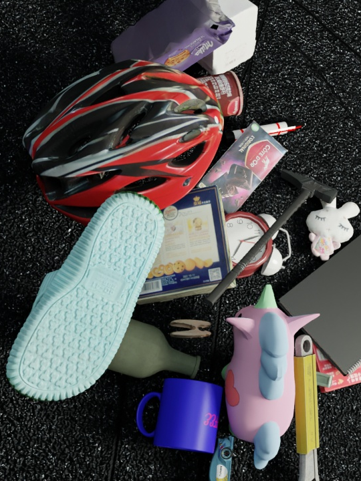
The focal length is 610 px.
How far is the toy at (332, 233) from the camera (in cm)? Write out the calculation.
Edge pixels: (322, 200), (322, 260)
True size ≈ 9.6 cm
Size in pixels = 260 - 200 = 60 px
Distance = focal length × true size / size in pixels = 610 × 9.6 / 60 = 97.6 cm
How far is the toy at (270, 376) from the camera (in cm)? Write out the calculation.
Edge pixels: (271, 285), (235, 437)
True size ≈ 20.3 cm
Size in pixels = √((271 - 235)² + (437 - 285)²) = 156 px
Distance = focal length × true size / size in pixels = 610 × 20.3 / 156 = 79.4 cm
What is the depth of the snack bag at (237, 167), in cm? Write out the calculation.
Edge pixels: (282, 145), (224, 211)
True size ≈ 13.7 cm
Size in pixels = √((282 - 224)² + (211 - 145)²) = 88 px
Distance = focal length × true size / size in pixels = 610 × 13.7 / 88 = 95.0 cm
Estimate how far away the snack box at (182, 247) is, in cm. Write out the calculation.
Edge pixels: (192, 190), (192, 295)
True size ≈ 14.9 cm
Size in pixels = 295 - 190 = 105 px
Distance = focal length × true size / size in pixels = 610 × 14.9 / 105 = 86.6 cm
